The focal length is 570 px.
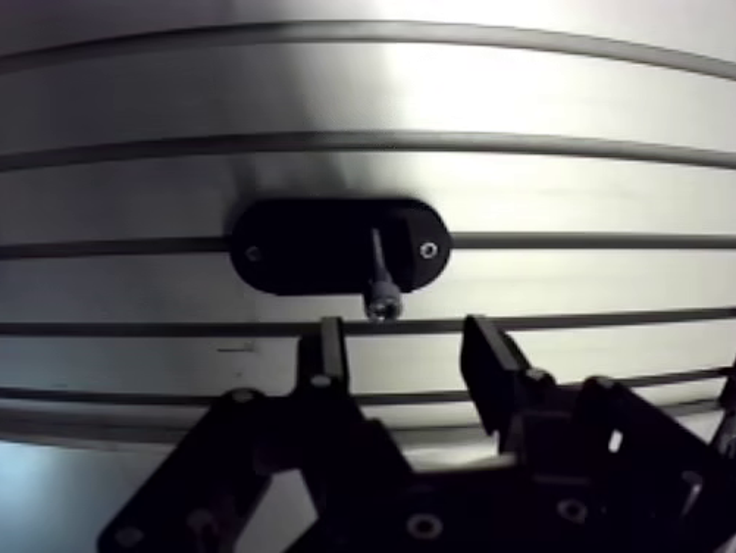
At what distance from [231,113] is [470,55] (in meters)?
0.11

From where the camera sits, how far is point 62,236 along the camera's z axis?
255 mm

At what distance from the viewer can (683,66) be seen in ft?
0.81

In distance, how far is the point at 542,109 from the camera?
9.73 inches

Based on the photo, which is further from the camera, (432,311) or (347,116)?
(432,311)

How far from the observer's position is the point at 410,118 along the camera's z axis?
244mm

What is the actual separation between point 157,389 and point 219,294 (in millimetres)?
76

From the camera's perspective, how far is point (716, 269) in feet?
0.98

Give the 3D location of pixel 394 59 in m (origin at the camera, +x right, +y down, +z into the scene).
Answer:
(0.013, -0.094, 0.232)

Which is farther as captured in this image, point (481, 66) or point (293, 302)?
point (293, 302)

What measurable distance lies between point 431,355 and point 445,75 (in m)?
0.15

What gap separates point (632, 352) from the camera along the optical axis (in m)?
0.32

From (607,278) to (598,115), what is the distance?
0.304 feet

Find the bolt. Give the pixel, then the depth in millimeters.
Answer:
(379,280), 234 millimeters

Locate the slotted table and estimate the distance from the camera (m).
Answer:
(566, 177), 0.264 m

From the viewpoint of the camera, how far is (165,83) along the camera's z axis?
8.91 inches

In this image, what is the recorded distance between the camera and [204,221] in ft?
0.85

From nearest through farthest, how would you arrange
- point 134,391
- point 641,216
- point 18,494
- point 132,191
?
point 132,191 → point 641,216 → point 134,391 → point 18,494

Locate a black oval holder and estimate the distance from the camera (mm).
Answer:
(340, 246), 258 mm

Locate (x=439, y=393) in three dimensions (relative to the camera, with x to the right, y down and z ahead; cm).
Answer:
(4.3, 6.9, 32.8)
